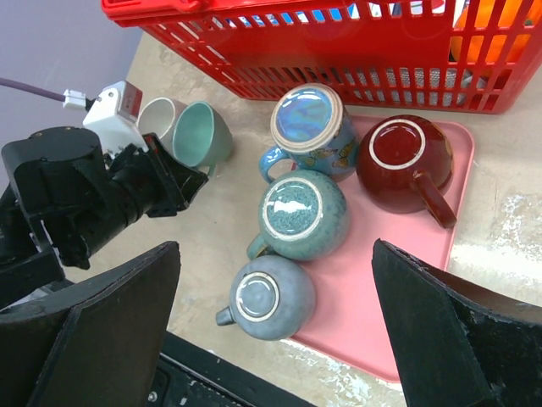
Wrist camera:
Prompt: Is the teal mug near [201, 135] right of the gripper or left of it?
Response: Left

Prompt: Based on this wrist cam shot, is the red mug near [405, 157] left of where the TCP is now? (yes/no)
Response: No

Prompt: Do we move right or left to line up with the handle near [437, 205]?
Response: Right

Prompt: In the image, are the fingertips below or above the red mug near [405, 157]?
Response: Below

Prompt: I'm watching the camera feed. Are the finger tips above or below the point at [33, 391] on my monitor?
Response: Above

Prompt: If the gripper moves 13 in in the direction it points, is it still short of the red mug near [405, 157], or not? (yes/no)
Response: No

